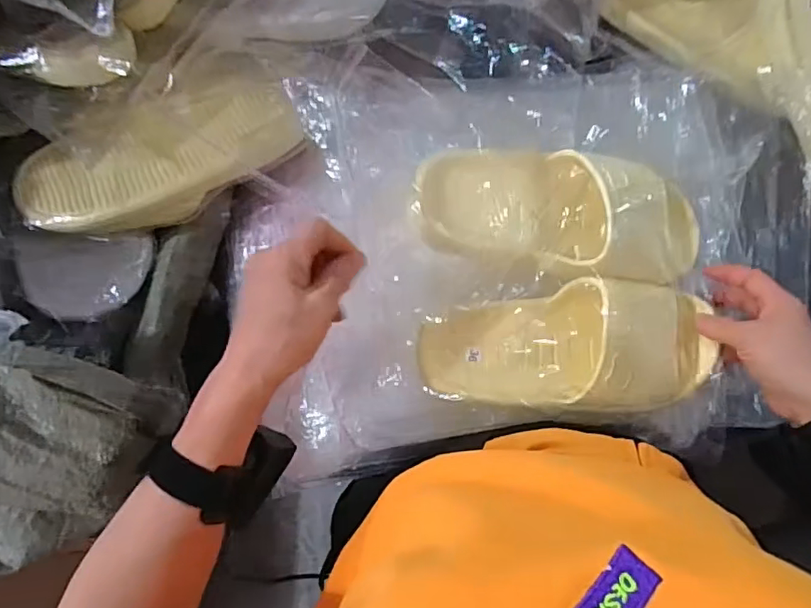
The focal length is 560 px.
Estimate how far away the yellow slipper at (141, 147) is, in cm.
48.1
